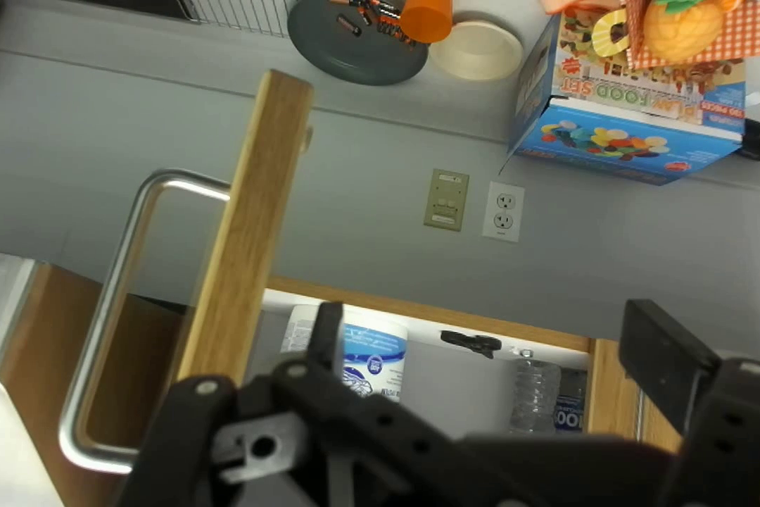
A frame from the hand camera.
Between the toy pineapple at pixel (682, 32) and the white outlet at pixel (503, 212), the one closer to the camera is the toy pineapple.
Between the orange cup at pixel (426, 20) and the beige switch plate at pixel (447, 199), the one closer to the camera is the orange cup.
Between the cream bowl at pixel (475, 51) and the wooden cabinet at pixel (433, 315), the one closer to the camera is the wooden cabinet.
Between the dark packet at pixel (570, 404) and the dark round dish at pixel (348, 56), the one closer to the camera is the dark packet.
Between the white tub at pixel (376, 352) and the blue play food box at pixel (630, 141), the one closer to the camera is the white tub.
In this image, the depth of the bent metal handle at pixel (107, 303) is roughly 18 cm.
